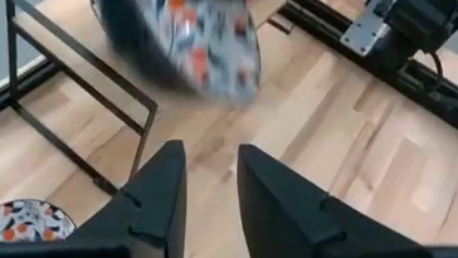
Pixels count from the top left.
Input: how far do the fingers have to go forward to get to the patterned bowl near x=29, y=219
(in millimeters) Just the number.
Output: 266
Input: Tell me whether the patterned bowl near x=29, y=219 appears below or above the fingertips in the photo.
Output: below
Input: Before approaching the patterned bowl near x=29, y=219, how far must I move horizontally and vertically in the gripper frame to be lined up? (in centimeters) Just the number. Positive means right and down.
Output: (-17.3, 22.5)
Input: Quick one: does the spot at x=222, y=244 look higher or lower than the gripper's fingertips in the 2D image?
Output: lower
